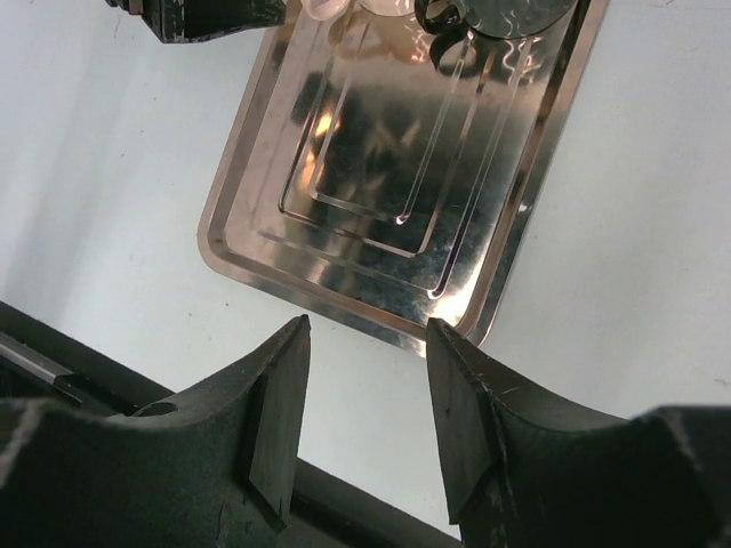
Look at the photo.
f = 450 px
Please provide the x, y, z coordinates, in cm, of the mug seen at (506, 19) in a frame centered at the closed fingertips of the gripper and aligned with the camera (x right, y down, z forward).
9.4, -19.3, 15.3
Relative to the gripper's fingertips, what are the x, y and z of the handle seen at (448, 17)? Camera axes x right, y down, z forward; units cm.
5.8, -20.8, 17.7
